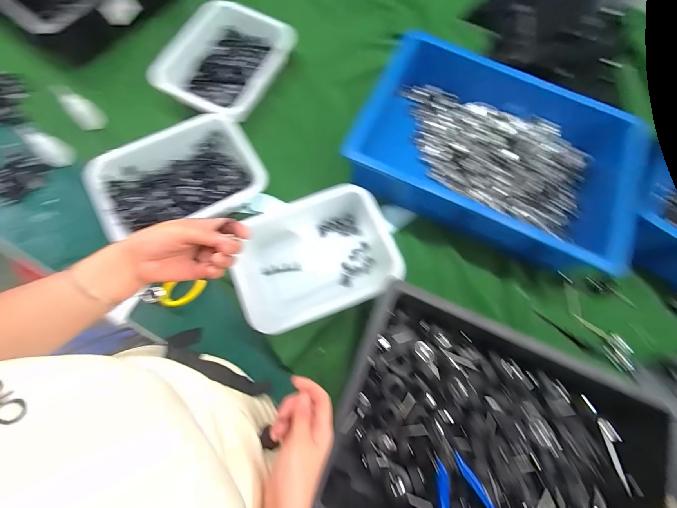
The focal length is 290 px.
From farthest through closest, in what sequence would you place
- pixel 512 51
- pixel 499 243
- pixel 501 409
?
pixel 512 51
pixel 499 243
pixel 501 409

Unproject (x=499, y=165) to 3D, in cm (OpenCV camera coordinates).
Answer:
(30.9, -17.0, 56.2)

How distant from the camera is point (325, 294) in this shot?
0.504 m

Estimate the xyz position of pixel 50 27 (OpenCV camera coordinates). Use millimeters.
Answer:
(-514, -404, 522)

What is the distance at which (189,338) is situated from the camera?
0.434m

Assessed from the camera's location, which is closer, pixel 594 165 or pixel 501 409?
pixel 501 409

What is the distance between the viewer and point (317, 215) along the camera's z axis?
529mm

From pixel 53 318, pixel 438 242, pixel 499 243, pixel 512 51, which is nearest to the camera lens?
pixel 53 318

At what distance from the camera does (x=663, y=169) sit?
0.480 metres

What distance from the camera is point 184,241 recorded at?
0.305 metres

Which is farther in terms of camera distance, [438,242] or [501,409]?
[438,242]

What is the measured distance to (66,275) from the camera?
0.288 meters

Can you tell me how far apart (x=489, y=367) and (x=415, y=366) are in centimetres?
12.1

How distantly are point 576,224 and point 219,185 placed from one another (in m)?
0.646

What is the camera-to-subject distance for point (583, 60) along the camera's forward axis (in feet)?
2.023

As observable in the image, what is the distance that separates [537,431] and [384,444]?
22.9 centimetres

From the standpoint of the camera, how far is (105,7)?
572mm

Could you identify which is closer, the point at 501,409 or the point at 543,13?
the point at 501,409

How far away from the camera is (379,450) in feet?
1.428

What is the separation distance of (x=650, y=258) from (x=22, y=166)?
1.166 m

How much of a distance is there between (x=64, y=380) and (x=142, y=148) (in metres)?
0.441

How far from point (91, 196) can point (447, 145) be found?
2.060ft

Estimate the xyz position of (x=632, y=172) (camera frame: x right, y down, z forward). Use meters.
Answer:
(0.497, -0.138, 0.495)
